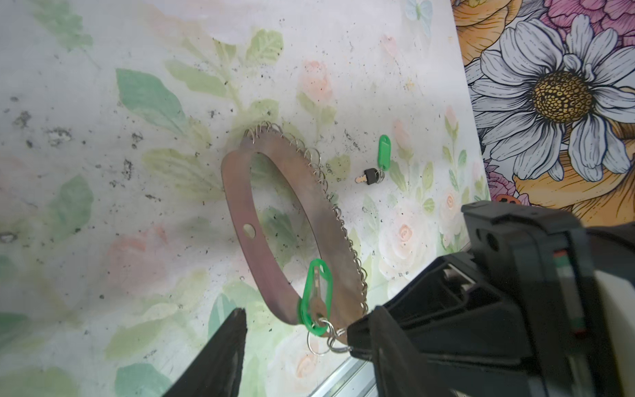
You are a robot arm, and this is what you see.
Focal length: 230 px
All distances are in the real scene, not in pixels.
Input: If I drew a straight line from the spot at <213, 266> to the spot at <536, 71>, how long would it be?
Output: About 71.0 cm apart.
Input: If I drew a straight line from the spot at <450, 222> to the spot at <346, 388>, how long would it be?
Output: About 30.3 cm apart.
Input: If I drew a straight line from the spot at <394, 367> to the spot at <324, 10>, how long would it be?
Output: About 33.3 cm apart.
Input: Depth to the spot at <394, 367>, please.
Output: Close to 7.5 cm.
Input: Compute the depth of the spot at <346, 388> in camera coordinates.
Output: Approximately 24.7 cm.
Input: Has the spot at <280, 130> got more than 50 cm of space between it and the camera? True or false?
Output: false
